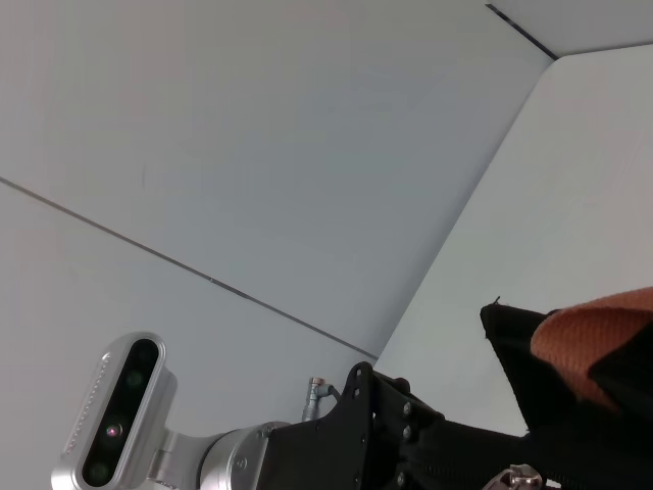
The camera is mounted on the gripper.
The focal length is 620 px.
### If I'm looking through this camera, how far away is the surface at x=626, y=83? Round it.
22 in

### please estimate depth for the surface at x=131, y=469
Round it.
13 in

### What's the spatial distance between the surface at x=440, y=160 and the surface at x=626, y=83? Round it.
8 in

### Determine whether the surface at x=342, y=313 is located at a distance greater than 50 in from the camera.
no

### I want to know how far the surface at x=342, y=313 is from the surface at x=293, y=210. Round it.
5 in

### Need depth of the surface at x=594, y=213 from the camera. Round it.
21 in

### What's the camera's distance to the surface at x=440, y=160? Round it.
28 in

